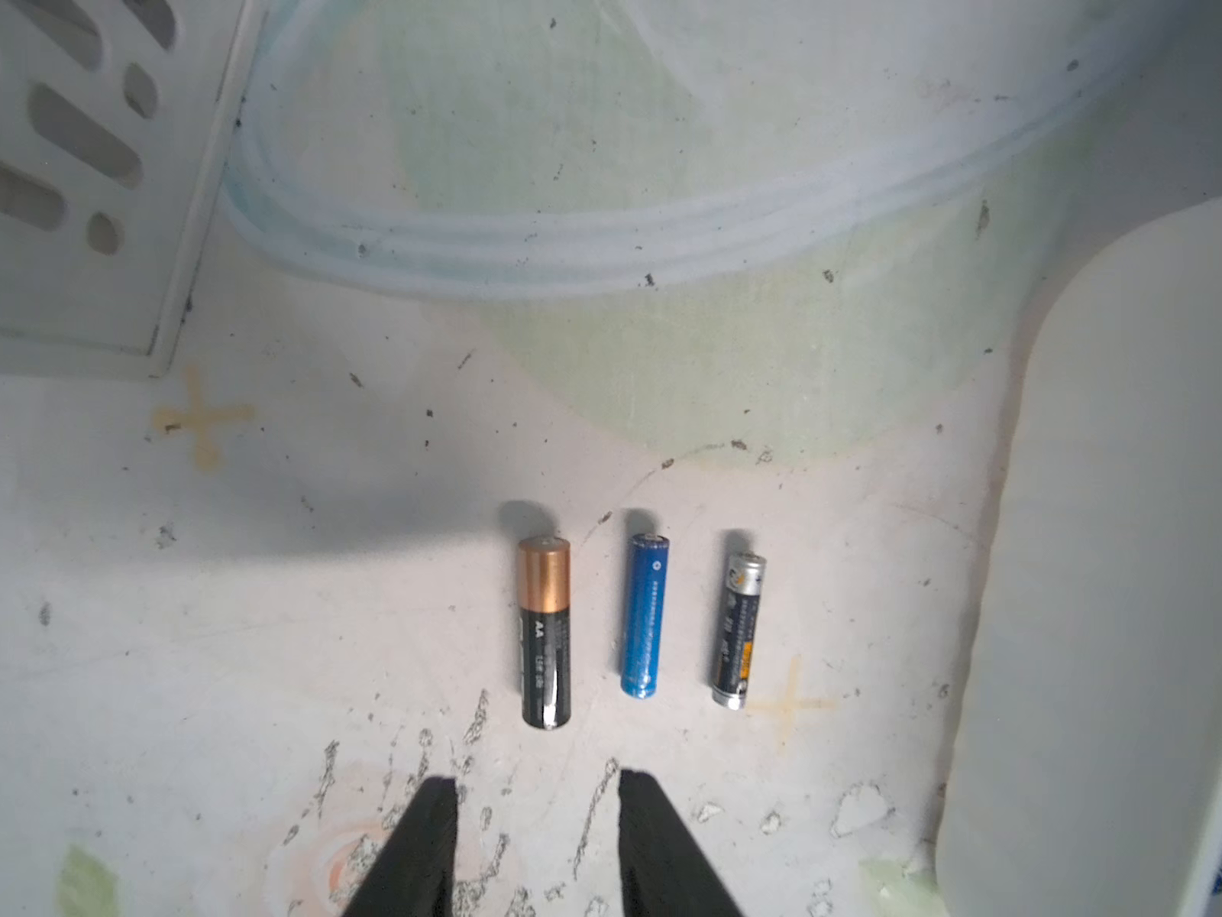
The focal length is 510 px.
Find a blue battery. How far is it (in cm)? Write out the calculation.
Position in the image: (647, 545)
Endpoints: (637, 698), (650, 534)
Size in pixels = √((650 - 637)² + (698 - 534)²) = 165 px
Real size ≈ 4.5 cm
Distance from the camera = focal length · real size / size in pixels = 510 · 4.5 / 165 = 13.9 cm
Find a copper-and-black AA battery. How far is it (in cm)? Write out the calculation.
Position in the image: (540, 552)
Endpoints: (543, 536), (545, 729)
Size in pixels = √((545 - 543)² + (729 - 536)²) = 193 px
Real size ≈ 5.0 cm
Distance from the camera = focal length · real size / size in pixels = 510 · 5.0 / 193 = 13.2 cm
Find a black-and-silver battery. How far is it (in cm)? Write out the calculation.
Position in the image: (744, 565)
Endpoints: (725, 706), (747, 552)
Size in pixels = √((747 - 725)² + (706 - 552)²) = 156 px
Real size ≈ 4.3 cm
Distance from the camera = focal length · real size / size in pixels = 510 · 4.3 / 156 = 14.1 cm
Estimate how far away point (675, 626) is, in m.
0.153
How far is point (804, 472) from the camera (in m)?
0.149
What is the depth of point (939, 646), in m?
0.164
